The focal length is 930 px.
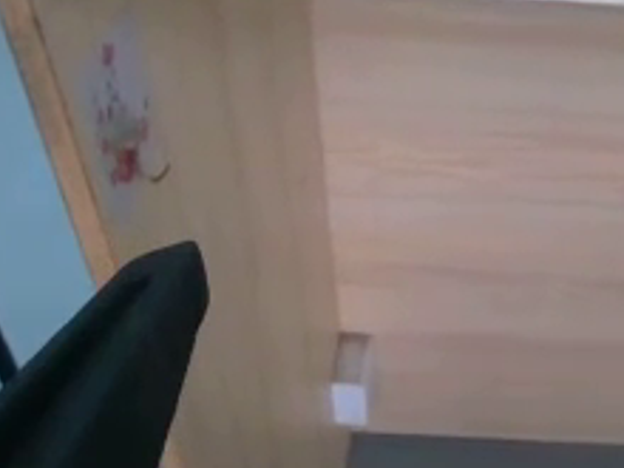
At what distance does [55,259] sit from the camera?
5.768 feet

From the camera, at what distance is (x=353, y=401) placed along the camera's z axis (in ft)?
3.77

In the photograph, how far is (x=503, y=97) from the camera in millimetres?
919

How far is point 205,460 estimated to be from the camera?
2.096ft

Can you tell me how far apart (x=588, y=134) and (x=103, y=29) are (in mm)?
596

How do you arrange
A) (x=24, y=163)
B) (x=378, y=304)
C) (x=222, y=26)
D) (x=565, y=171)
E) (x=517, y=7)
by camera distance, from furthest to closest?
(x=24, y=163), (x=378, y=304), (x=565, y=171), (x=517, y=7), (x=222, y=26)

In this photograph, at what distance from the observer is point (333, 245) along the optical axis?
1085mm

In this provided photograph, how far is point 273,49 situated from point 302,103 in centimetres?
12.4

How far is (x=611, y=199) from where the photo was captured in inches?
38.41

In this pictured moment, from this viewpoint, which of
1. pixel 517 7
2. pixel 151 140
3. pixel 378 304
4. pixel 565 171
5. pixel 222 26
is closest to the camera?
pixel 151 140

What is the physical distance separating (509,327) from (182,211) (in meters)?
0.65

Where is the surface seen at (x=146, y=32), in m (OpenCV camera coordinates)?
(-0.080, -0.099, 0.505)

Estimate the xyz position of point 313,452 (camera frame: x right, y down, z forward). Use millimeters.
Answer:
(2, 241, 1026)

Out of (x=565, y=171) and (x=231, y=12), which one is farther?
(x=565, y=171)

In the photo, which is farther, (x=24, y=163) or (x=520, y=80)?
(x=24, y=163)

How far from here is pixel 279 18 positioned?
30.96 inches

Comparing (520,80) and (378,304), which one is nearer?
(520,80)

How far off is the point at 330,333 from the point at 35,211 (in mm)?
919

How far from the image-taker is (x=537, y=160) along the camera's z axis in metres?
0.96

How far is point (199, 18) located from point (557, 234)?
0.56 m

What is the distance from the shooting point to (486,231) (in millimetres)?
1035

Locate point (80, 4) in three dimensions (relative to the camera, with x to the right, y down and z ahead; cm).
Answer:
(-9.7, -9.7, 43.9)

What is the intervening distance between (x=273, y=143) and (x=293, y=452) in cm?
31.9
